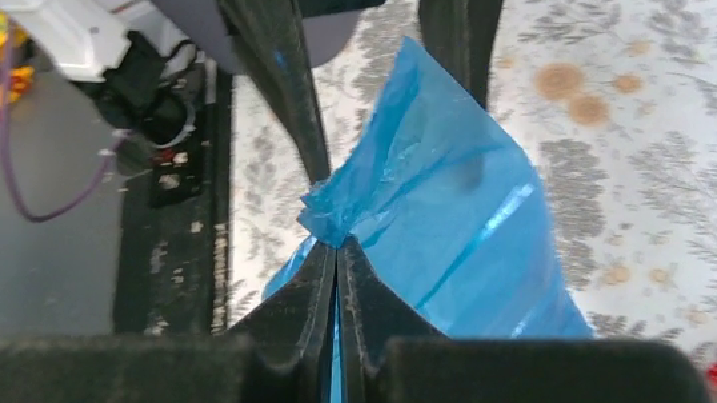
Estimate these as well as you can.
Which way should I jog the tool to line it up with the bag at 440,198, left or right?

Right, as far as I can tell.

